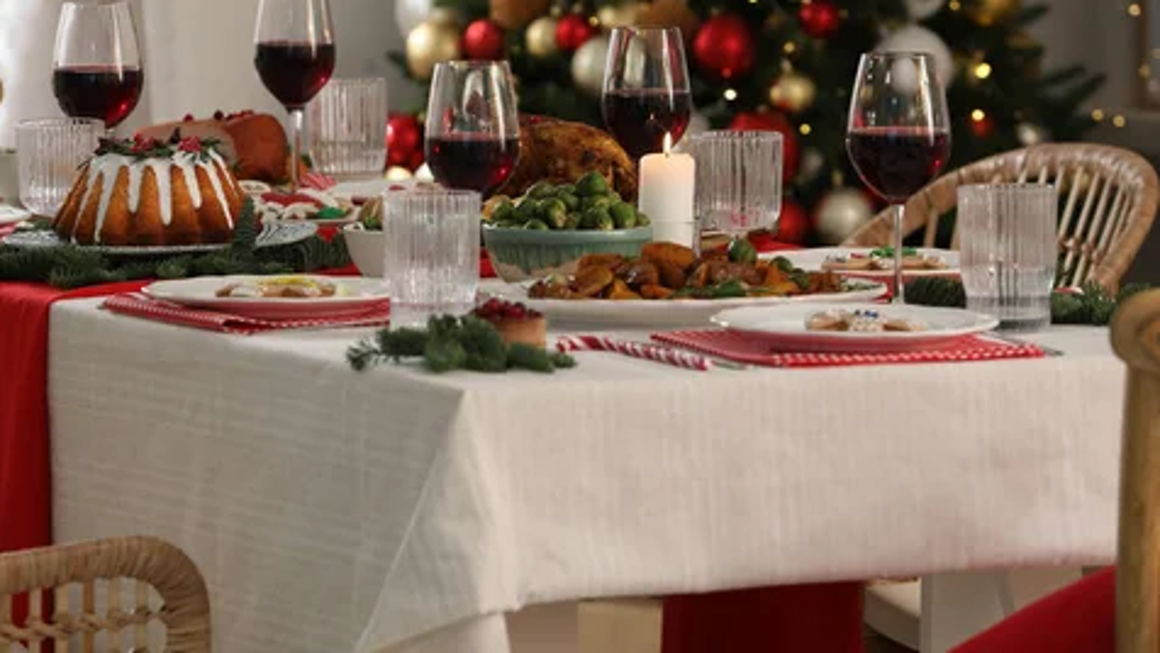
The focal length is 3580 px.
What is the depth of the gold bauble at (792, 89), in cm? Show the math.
Endpoints: (773, 84), (813, 101)
Real span ≈ 8.6 cm
Span in pixels = √((813 - 773)² + (101 - 84)²) = 43 px
Distance from the camera = focal length × real span / span in pixels = 3580 × 8.6 / 43 = 716.0 cm
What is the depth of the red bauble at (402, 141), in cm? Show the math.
Endpoints: (405, 112), (404, 167)
Real span ≈ 11.4 cm
Span in pixels = √((405 - 404)² + (167 - 112)²) = 55 px
Distance from the camera = focal length × real span / span in pixels = 3580 × 11.4 / 55 = 742.0 cm
